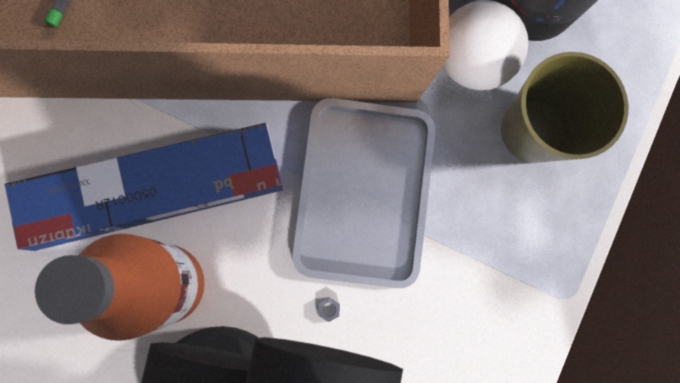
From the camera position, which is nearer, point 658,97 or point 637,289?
point 658,97

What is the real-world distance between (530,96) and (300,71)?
0.632ft

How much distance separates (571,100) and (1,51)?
0.399m

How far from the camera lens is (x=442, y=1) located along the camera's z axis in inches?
17.89

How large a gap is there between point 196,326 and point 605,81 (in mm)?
345

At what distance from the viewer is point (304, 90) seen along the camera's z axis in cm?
53.0

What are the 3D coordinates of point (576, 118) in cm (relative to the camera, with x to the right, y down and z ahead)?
(18.2, -5.6, 55.0)

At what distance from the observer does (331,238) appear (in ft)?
1.802

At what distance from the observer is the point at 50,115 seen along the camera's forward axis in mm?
550

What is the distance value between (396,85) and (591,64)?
5.34 inches

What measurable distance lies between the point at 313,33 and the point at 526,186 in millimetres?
207

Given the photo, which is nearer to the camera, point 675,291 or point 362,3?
point 362,3

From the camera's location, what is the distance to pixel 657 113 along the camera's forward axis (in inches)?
22.90

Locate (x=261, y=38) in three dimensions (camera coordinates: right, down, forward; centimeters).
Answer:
(-6.2, -12.0, 56.4)

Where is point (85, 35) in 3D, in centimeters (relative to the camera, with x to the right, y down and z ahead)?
(-19.7, -12.1, 55.5)

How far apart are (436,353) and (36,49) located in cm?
35.1

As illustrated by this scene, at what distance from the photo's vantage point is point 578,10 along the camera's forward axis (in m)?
0.518

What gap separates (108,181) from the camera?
51.1 centimetres

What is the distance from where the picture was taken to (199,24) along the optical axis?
1.845 feet

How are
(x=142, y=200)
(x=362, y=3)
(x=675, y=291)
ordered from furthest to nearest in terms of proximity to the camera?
(x=675, y=291)
(x=362, y=3)
(x=142, y=200)

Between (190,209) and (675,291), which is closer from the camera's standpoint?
(190,209)

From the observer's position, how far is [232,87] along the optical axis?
0.523m

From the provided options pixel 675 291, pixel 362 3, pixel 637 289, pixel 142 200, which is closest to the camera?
pixel 142 200
